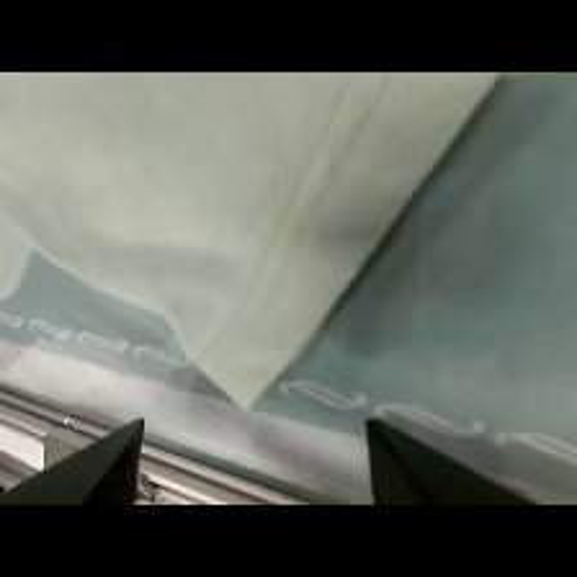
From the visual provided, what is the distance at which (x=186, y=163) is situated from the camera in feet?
0.535

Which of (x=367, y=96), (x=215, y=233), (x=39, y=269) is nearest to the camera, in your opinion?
(x=367, y=96)

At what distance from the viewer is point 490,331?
0.151 m

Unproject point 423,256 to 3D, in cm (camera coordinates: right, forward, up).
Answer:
(4.2, 14.4, 1.6)

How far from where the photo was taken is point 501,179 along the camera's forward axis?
120 millimetres

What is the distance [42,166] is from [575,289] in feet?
0.535

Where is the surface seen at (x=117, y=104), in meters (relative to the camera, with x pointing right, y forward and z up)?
(-0.036, 0.160, 0.059)

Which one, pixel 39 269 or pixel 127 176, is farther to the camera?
pixel 39 269

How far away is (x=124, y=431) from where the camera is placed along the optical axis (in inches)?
7.16

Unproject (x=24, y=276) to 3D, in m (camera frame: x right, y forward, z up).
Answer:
(-0.103, 0.269, 0.020)

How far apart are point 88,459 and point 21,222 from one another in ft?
0.386

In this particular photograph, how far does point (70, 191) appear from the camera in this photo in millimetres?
201

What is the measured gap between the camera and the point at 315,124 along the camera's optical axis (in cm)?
13.3

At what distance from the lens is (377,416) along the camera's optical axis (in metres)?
0.203

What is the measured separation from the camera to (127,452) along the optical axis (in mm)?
173

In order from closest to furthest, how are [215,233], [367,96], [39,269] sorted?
[367,96] < [215,233] < [39,269]

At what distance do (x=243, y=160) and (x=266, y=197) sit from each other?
11 millimetres

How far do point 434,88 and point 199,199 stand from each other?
0.077 metres

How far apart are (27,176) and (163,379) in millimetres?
108

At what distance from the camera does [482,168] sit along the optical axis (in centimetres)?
12.0

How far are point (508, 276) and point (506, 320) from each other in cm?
1.4

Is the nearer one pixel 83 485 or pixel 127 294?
pixel 83 485

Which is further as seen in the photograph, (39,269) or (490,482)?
(39,269)
